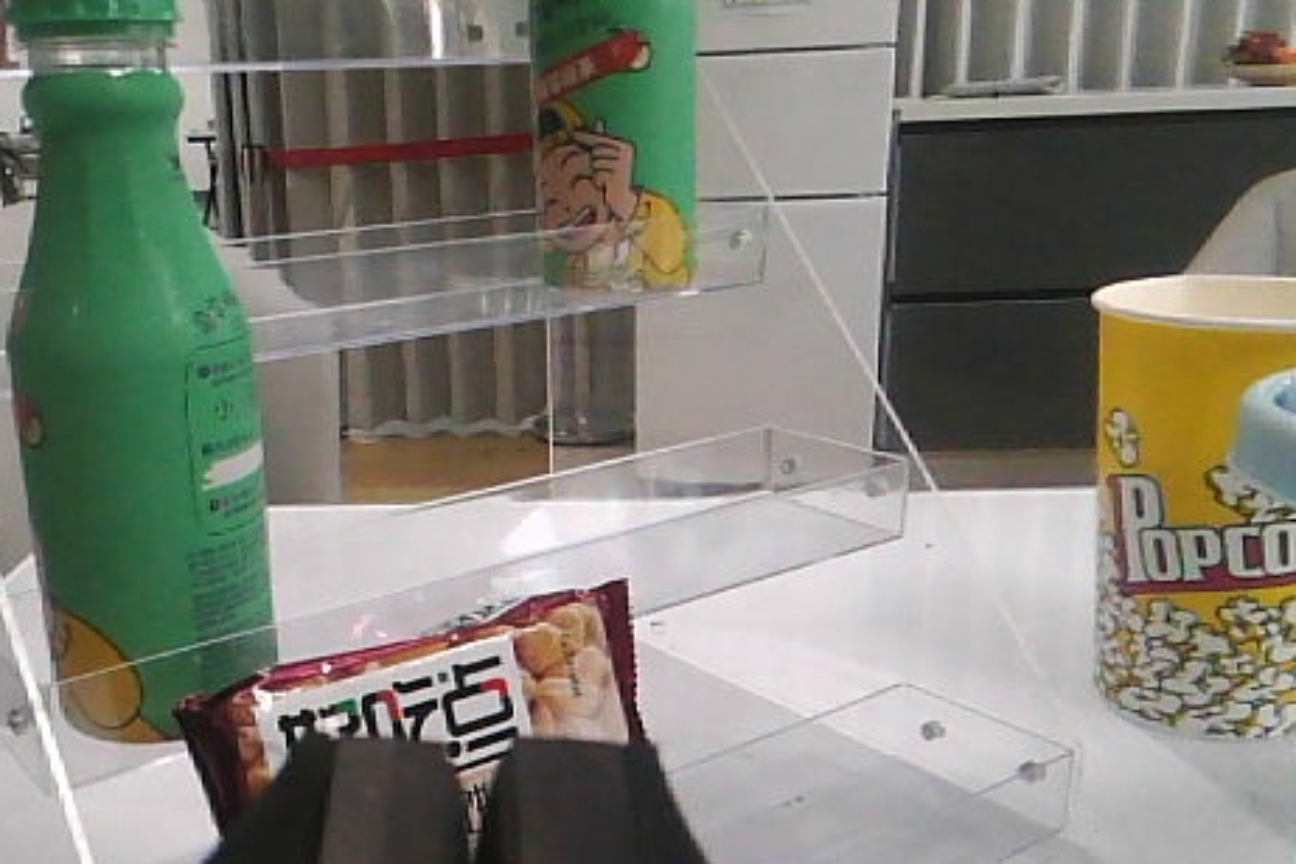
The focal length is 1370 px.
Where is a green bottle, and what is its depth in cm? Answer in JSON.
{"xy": [144, 391], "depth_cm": 35.8}
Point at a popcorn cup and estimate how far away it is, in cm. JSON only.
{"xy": [1207, 514], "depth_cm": 54.3}
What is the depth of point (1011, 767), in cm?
55.3
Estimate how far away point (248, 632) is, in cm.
38.6
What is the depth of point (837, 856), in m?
0.50
